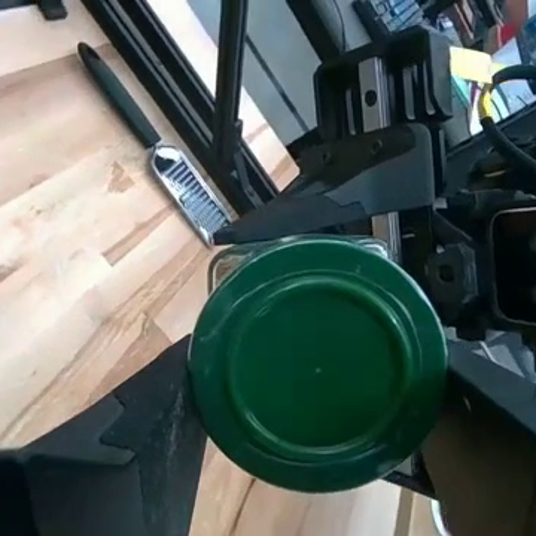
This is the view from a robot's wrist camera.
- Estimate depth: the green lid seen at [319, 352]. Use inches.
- 3.3 inches
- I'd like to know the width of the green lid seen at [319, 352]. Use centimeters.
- 4.4 centimeters
